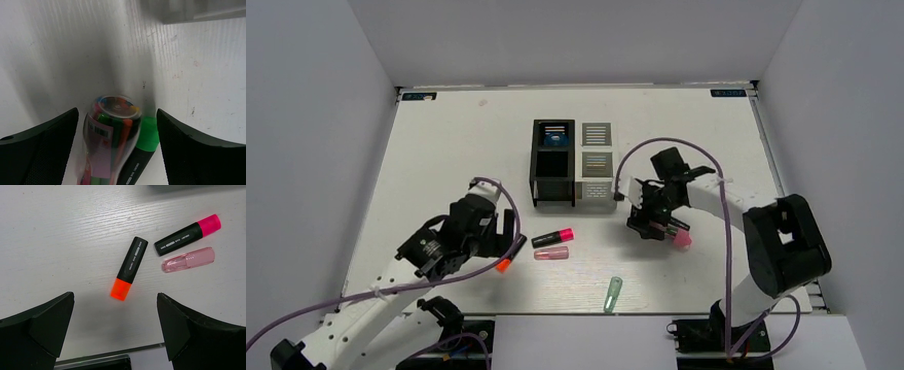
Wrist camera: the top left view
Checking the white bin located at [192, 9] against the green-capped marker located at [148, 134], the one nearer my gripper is the green-capped marker.
